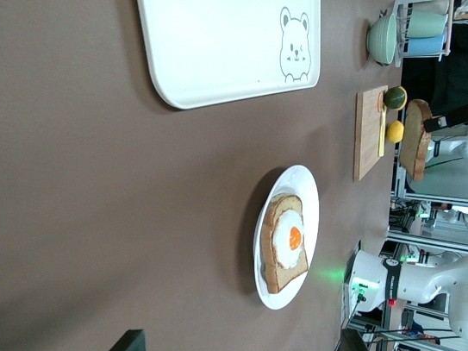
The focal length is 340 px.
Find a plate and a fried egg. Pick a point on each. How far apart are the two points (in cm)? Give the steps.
Plate: at (297, 180), depth: about 52.2 cm
Fried egg: at (288, 233), depth: about 50.2 cm
Difference across the image: about 8.2 cm
Depth difference = 52.2 - 50.2 = 2.0 cm
Distance = sqrt(difference across the image^2 + depth difference^2) = sqrt(8.2^2 + 2.0^2) = 8.4 cm
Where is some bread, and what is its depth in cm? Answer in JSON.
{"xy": [277, 276], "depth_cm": 48.4}
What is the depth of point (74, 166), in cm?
23.5
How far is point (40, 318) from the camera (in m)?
0.228
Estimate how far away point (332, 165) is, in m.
0.750
